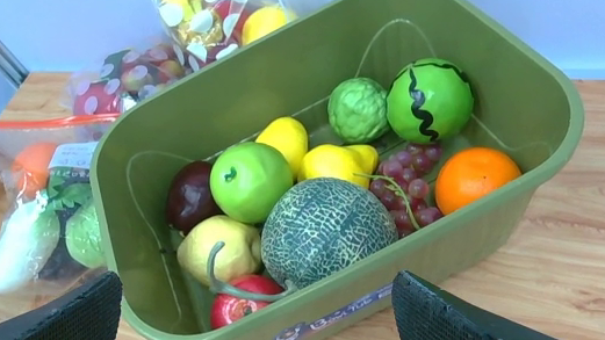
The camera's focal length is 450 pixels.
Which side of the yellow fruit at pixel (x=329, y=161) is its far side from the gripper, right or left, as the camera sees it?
right
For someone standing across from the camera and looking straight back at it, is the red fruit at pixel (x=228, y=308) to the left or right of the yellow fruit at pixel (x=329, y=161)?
right
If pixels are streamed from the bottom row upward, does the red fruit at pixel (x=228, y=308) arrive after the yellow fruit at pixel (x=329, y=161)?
no
